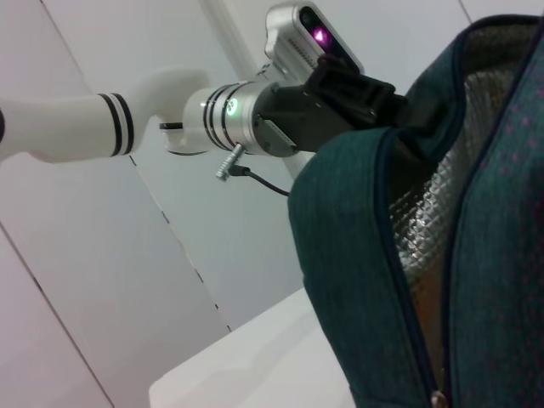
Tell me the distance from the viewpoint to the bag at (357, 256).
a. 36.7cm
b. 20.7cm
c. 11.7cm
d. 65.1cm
b.
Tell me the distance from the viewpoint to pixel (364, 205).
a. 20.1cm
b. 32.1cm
a.
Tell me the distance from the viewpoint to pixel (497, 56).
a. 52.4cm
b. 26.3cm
b.
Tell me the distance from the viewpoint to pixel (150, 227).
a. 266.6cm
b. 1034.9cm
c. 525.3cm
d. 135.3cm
d.
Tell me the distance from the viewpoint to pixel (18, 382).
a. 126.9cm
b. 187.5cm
a.
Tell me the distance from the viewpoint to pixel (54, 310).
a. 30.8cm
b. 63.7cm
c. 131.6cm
c.
